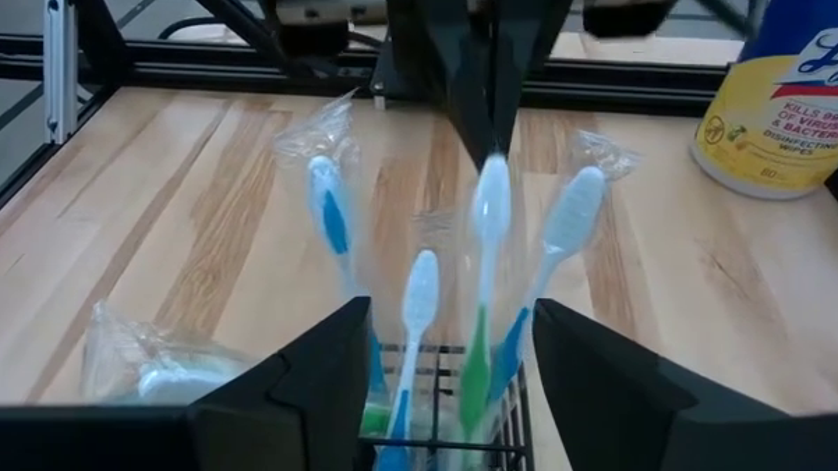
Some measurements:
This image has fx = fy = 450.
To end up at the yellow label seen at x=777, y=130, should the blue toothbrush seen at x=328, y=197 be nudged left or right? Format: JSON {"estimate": "right"}
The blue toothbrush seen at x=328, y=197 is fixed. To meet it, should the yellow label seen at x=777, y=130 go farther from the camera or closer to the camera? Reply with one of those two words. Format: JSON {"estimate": "closer"}
